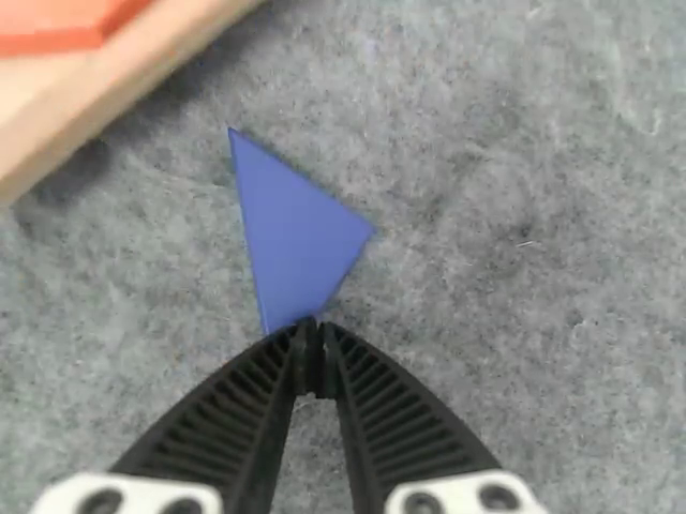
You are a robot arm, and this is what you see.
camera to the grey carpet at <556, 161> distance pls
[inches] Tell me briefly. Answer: It's roughly 6.0 inches from the lens.
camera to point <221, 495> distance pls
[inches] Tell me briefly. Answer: It's roughly 2.9 inches from the lens.
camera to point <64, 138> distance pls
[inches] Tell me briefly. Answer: It's roughly 4.7 inches from the lens.
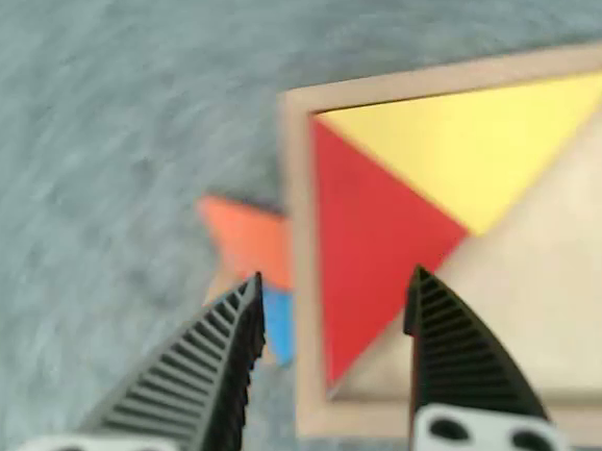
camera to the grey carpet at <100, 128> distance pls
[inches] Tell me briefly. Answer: It's roughly 7.9 inches from the lens.
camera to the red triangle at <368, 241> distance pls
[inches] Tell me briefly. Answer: It's roughly 6.3 inches from the lens.
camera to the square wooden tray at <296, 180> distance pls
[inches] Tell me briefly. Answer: It's roughly 6.7 inches from the lens.
